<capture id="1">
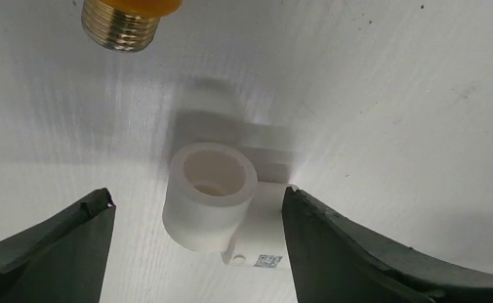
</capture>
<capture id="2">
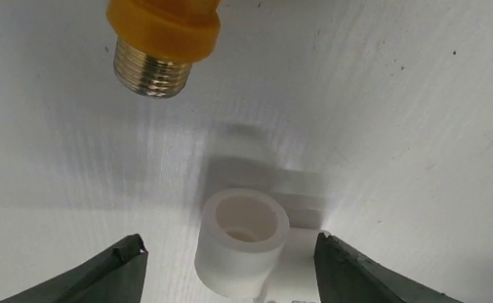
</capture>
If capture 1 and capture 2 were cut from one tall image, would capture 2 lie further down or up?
up
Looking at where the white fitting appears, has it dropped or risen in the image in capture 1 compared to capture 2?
risen
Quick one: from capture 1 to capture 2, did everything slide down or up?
down
